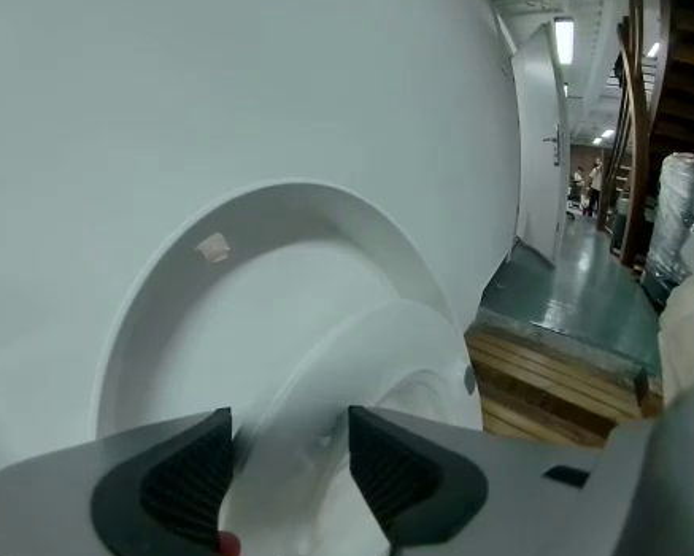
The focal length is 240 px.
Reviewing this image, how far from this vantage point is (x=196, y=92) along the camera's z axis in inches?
5.59

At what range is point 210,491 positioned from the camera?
5.3 cm

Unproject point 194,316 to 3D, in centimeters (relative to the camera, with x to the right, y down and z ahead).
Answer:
(-8.3, 2.1, 11.2)

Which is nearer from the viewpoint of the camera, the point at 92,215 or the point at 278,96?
the point at 92,215

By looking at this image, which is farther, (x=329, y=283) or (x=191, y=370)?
(x=329, y=283)

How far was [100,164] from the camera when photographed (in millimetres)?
99

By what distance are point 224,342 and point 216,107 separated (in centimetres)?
18.6

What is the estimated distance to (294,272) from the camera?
0.162 meters

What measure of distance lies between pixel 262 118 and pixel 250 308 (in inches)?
6.65

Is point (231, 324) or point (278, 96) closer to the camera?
point (231, 324)

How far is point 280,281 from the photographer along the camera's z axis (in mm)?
153

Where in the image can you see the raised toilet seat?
[405,355]

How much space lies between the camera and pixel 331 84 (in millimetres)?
235

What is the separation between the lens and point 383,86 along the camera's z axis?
0.301 meters

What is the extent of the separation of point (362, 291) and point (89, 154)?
0.772 feet

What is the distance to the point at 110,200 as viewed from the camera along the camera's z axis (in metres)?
0.106

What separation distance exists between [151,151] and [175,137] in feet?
0.071

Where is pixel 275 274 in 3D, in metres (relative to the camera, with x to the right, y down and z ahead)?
(-0.046, -0.003, 0.151)
